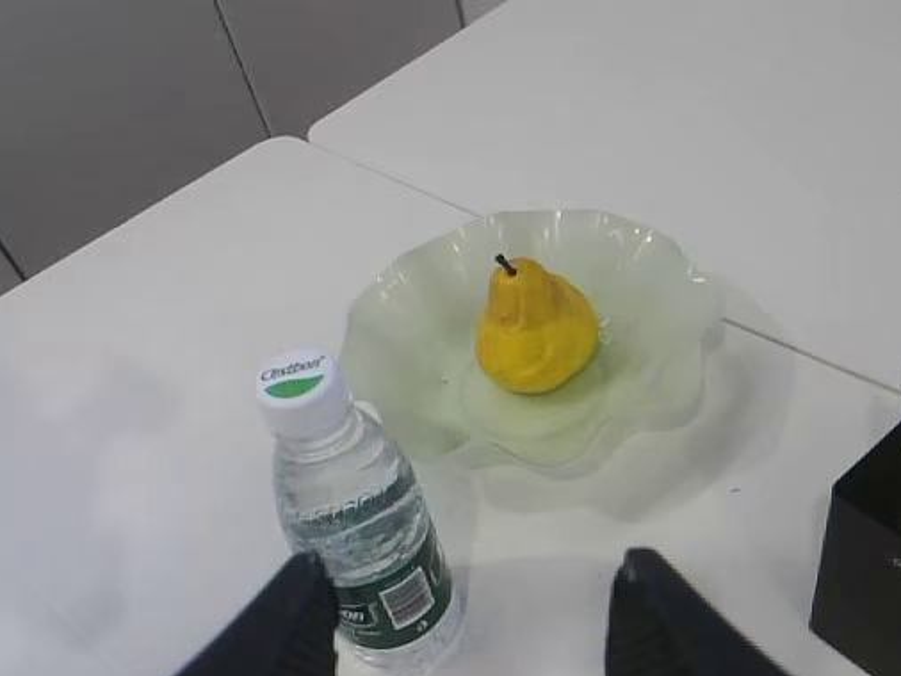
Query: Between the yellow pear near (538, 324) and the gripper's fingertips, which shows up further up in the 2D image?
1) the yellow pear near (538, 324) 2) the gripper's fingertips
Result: 1
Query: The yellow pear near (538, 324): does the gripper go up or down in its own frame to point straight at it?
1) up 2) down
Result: 2
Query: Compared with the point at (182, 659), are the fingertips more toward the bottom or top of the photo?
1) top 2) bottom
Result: 1
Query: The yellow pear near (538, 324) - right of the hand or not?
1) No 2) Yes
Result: 2
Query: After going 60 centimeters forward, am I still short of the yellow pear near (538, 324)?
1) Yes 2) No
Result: 2
